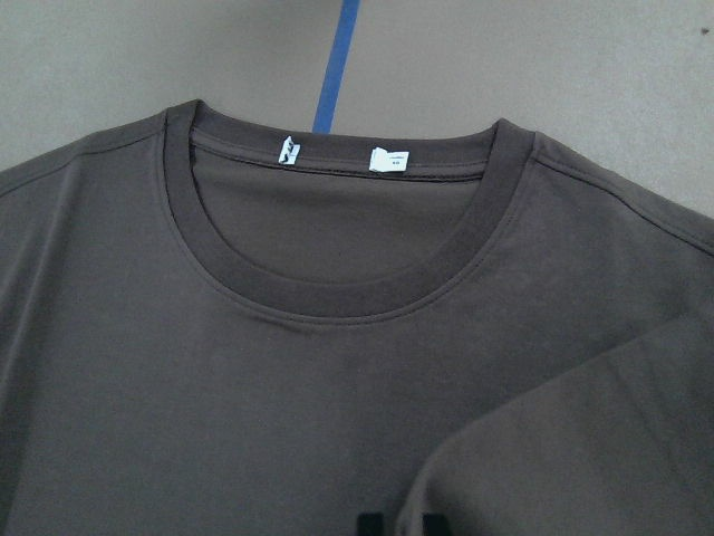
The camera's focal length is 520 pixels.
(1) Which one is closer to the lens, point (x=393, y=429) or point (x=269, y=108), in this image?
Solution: point (x=393, y=429)
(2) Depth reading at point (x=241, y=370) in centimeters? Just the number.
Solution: 25.0
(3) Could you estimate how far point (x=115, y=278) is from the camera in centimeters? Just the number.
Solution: 27.4
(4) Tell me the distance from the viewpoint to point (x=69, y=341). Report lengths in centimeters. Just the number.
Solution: 26.7
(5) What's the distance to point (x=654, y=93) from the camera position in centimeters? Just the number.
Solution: 25.7
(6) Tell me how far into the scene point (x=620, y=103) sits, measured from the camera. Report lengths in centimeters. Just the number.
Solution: 25.8
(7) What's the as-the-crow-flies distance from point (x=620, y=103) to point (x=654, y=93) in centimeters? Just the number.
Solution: 1.7
